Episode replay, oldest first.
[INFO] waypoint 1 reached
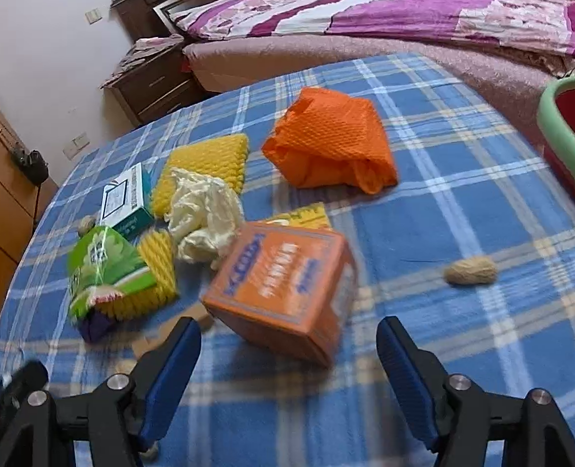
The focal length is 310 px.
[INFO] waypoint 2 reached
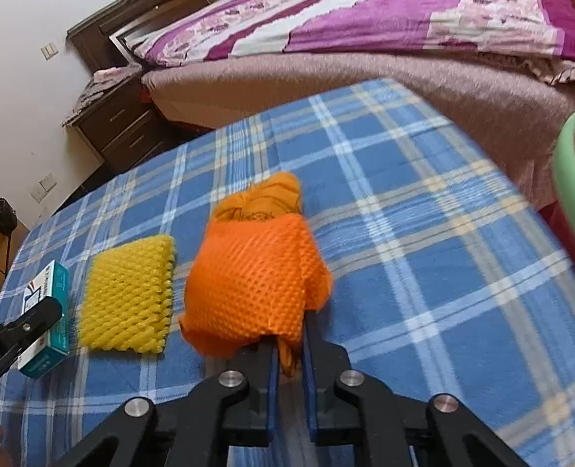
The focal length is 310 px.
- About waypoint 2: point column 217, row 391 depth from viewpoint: 7 cm
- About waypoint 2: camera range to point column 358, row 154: 22 cm
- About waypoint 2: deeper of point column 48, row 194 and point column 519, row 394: point column 48, row 194
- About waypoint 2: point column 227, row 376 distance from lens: 8 cm
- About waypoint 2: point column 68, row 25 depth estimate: 113 cm
